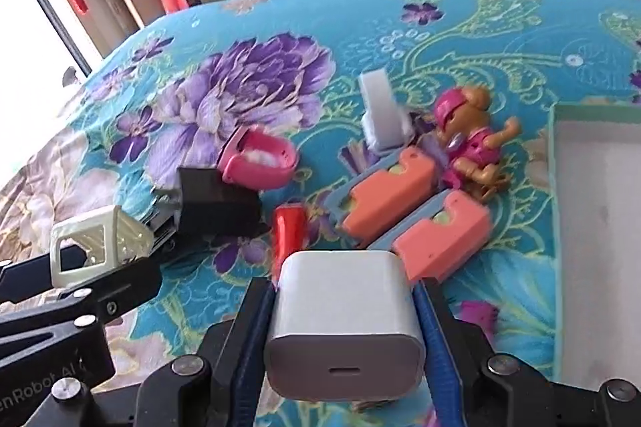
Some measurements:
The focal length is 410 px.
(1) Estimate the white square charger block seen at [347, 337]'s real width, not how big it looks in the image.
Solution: 36 mm
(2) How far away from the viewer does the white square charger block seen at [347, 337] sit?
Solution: 92 mm
